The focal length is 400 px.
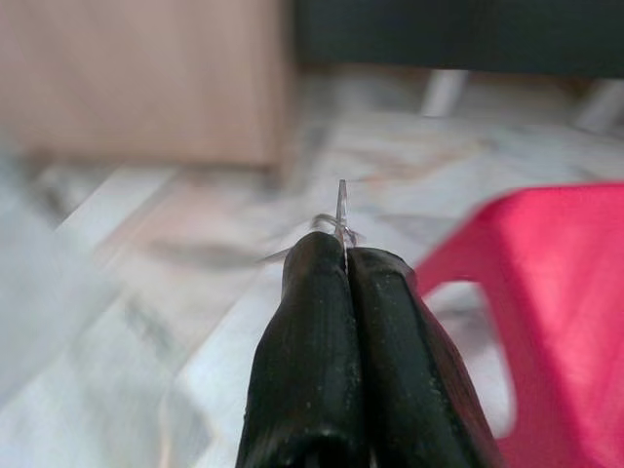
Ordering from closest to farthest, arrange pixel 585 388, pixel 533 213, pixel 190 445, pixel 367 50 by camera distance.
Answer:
pixel 585 388 → pixel 533 213 → pixel 190 445 → pixel 367 50

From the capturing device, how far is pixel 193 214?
2.759 ft

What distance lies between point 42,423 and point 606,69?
123.0 centimetres

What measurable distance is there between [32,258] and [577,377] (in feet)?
3.00

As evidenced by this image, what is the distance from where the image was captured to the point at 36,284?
2.539ft

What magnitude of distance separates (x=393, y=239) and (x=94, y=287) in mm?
599

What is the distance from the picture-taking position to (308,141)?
93.6cm

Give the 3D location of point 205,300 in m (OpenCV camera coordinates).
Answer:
(-0.205, 0.126, 0.757)

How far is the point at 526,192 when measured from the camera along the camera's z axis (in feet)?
1.21

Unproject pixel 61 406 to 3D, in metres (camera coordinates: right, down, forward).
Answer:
(-0.419, 0.287, 0.661)

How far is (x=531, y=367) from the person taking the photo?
314mm

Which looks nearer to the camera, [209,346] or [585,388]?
[585,388]

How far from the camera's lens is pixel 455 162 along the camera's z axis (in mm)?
912

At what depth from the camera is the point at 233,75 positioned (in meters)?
0.61

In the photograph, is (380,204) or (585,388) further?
(380,204)

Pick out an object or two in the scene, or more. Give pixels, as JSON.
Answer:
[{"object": "keys", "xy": [341, 210]}]

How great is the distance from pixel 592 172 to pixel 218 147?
0.84 meters

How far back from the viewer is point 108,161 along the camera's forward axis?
812mm
